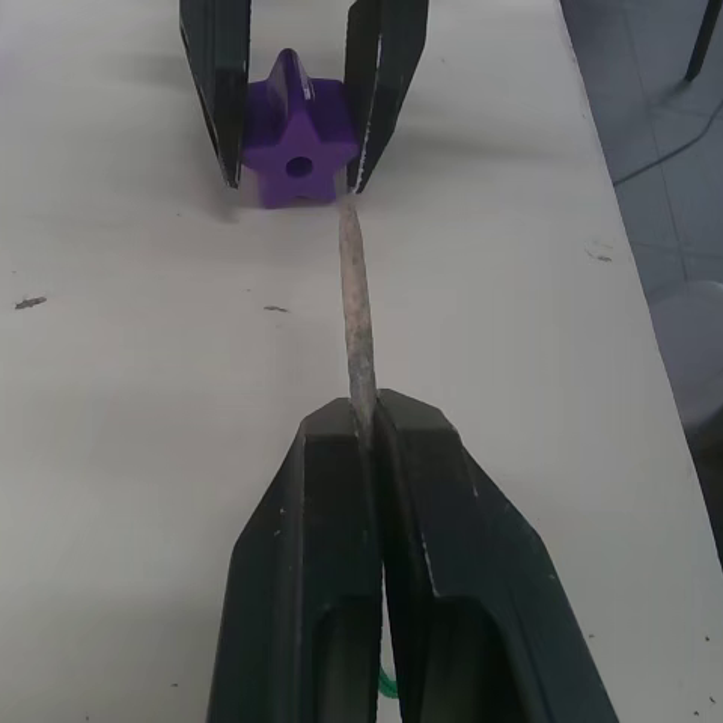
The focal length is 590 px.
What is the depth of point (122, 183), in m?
0.171
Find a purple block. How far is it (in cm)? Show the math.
Position in the image: (300, 136)
Edges: (288, 49), (305, 196)
Size in pixels = sqrt((305 - 288)**2 + (196 - 49)**2) = 148 px
Real size ~ 3.8 cm
Depth = focal length * real size / size in pixels = 590 * 3.8 / 148 = 15.1 cm
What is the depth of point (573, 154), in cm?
19.4
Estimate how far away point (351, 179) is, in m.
0.165
